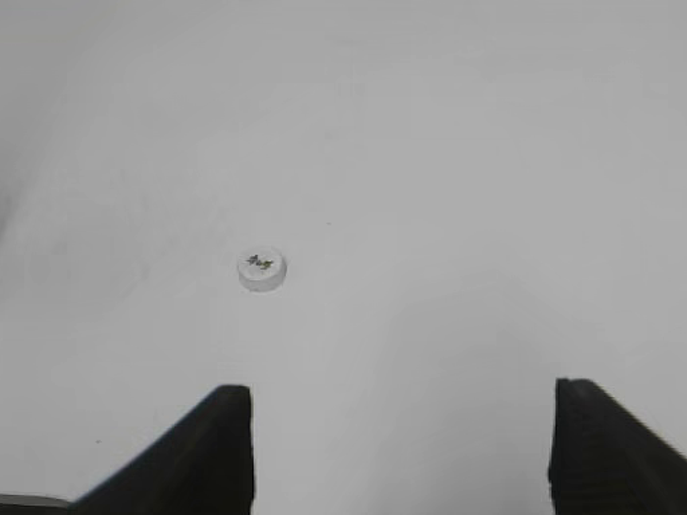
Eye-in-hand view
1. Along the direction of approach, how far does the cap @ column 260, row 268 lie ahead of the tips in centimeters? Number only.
29.4
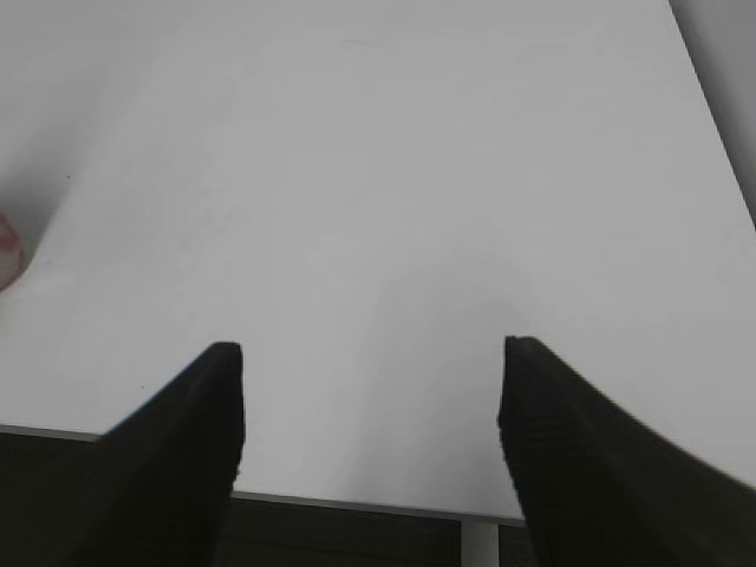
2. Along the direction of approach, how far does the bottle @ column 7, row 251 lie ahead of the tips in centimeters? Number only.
27.3
